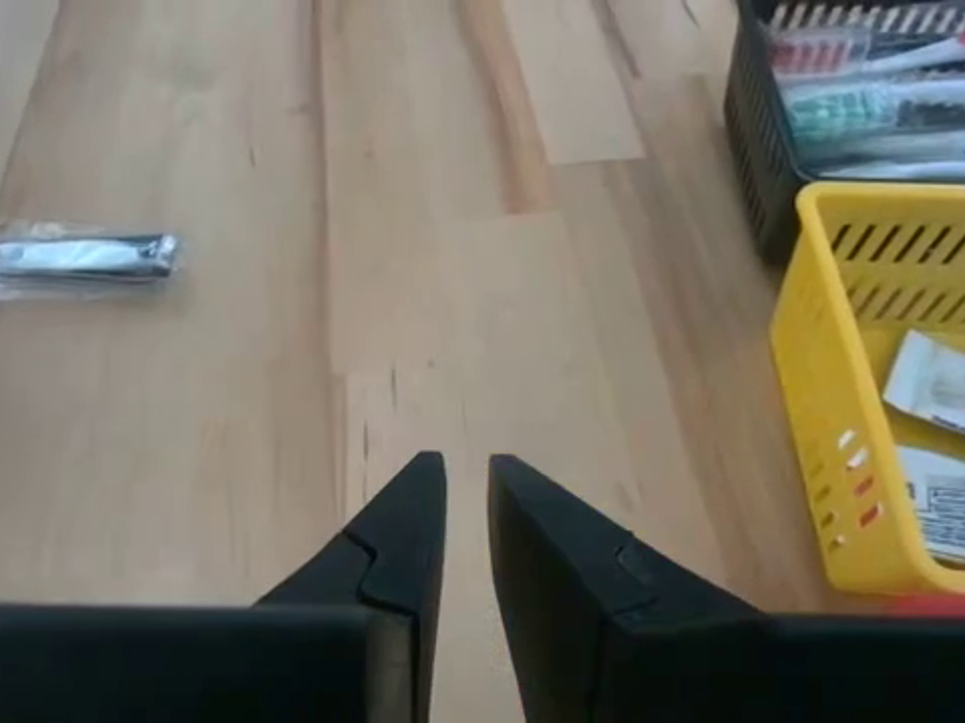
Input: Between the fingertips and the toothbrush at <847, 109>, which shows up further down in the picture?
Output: In the picture, the fingertips appear further down.
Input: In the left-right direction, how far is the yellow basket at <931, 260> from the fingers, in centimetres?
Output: Roughly 14.8 cm to the right.
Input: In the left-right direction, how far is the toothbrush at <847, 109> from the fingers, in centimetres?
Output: Roughly 14.2 cm to the right.
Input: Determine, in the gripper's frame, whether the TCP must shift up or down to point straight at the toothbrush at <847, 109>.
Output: Move up.
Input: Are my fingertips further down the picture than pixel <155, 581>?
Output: No.
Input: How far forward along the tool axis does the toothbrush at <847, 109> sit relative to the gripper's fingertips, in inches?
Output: 5.9 in in the pointing direction.
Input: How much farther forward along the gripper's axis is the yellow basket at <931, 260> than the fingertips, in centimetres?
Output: The yellow basket at <931, 260>: 10.3 cm.
